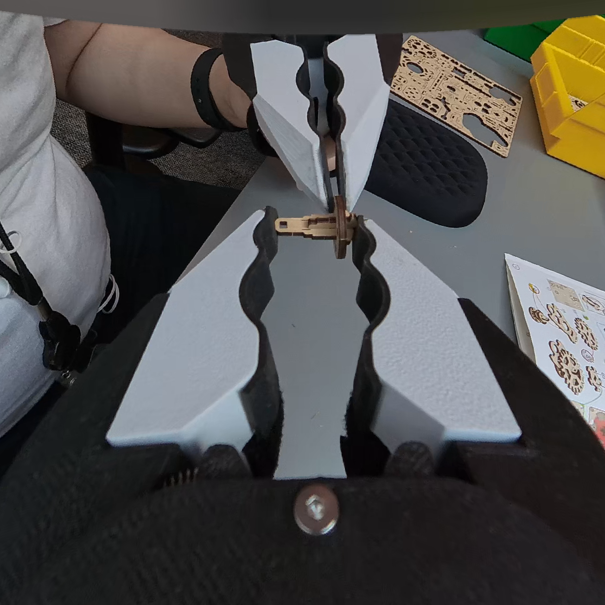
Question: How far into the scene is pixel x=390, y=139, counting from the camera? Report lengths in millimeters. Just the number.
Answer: 324

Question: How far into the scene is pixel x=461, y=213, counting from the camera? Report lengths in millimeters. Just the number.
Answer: 311

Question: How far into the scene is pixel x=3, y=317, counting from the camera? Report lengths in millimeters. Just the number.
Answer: 241

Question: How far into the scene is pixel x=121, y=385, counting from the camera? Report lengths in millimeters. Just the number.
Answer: 76

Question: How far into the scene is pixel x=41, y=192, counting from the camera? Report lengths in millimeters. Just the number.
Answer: 262

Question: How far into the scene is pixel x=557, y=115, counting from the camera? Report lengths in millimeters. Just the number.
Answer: 388

